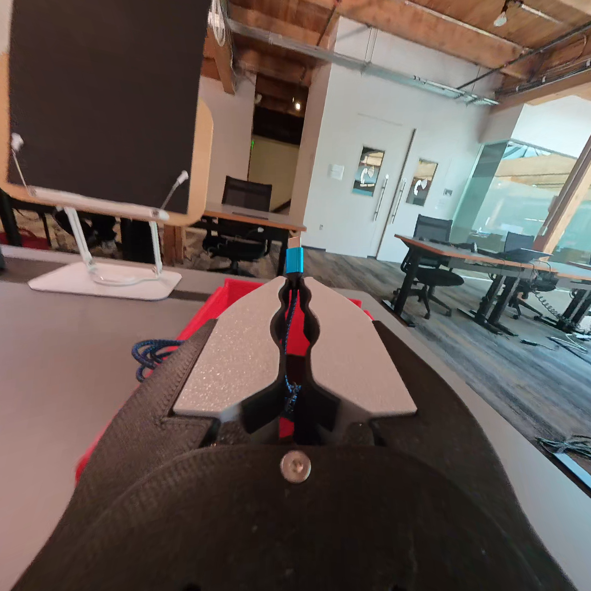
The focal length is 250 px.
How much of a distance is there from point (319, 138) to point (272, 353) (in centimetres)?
496.9

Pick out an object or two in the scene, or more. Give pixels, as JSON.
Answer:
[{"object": "blue usb-c cable", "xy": [293, 260]}]

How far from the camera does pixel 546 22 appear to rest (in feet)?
10.066

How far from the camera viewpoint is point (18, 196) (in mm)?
420

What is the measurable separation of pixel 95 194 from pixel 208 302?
339 mm

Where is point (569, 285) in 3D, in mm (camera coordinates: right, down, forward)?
(2640, -99, 2386)

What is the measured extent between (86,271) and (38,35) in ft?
1.279

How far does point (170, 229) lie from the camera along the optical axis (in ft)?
8.510

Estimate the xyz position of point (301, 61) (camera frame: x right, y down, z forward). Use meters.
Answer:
(0.121, -4.495, 4.767)

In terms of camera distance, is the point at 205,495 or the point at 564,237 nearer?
the point at 205,495

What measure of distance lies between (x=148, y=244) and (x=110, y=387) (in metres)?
2.065

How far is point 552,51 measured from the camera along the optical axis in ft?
11.332

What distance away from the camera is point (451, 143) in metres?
4.534

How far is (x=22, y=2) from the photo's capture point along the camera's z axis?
1.280 feet

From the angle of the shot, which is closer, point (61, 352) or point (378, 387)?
point (378, 387)

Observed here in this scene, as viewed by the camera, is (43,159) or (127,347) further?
(43,159)

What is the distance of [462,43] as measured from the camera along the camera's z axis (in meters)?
3.427

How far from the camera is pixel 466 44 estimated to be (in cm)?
343.7
